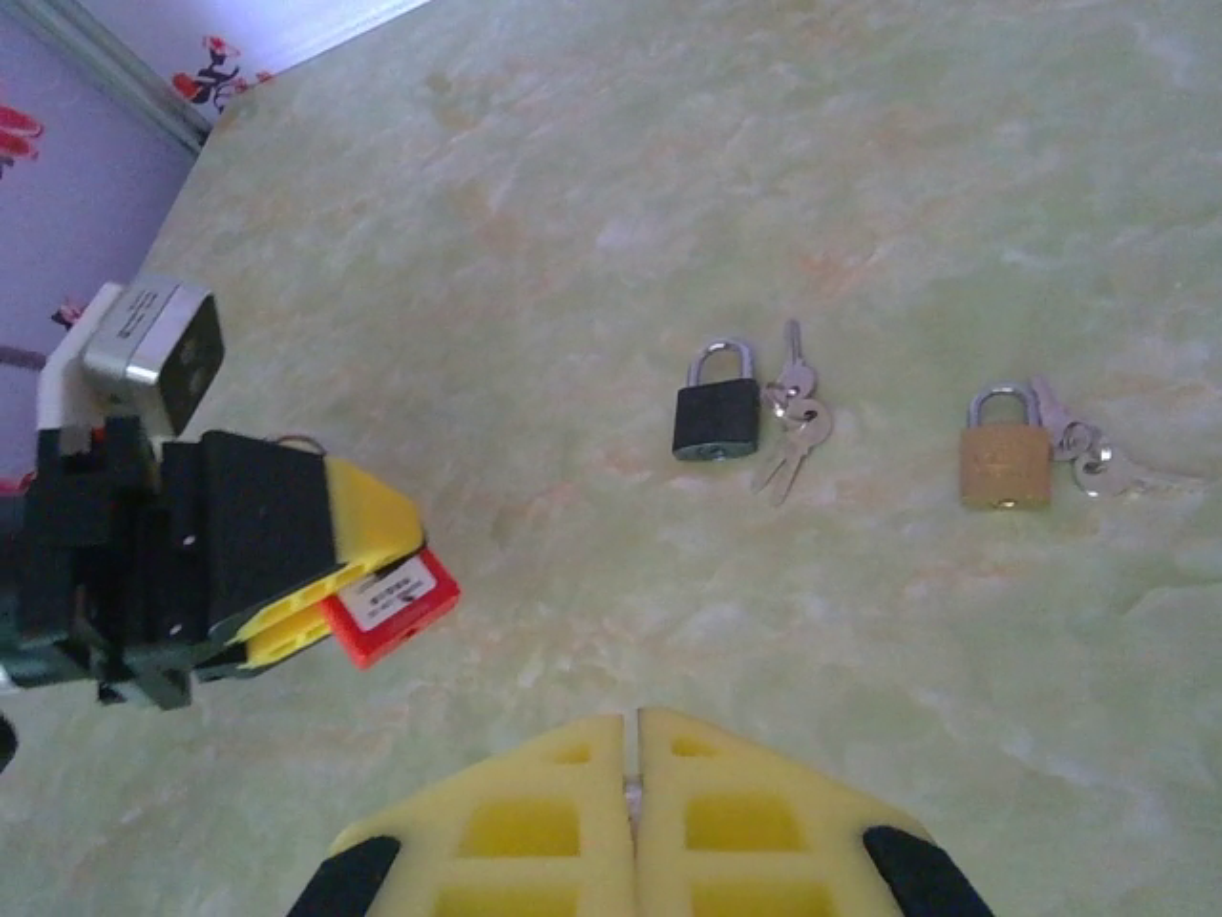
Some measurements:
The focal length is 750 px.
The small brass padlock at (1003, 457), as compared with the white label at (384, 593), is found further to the right in the image.
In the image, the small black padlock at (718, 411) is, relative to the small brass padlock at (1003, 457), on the left.
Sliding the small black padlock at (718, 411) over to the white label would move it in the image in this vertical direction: down.
